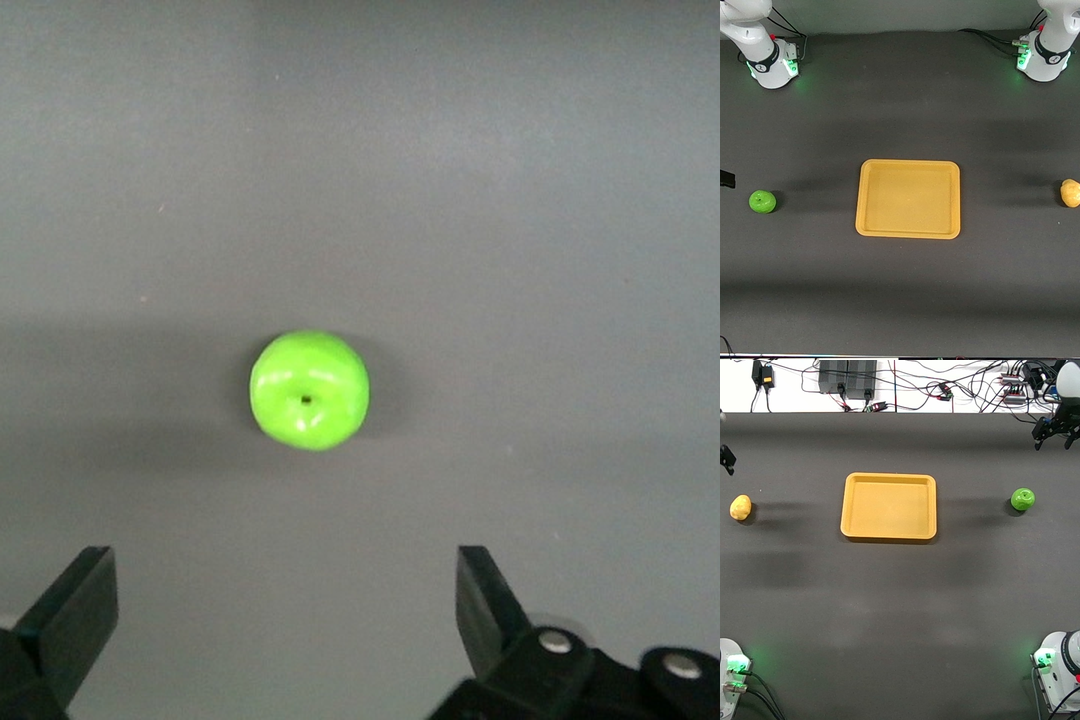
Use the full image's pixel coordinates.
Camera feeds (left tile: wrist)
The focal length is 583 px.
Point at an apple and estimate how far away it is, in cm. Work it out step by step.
Pixel: (309, 391)
Endpoints: (309, 330), (309, 451)
Apparent span = 451 − 330 = 121 px
Real span ≈ 7.4 cm
Depth = focal length × real span / apparent span = 583 × 7.4 / 121 = 35.7 cm
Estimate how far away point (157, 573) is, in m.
0.47
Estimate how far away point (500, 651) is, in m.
0.11
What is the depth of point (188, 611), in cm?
47.6
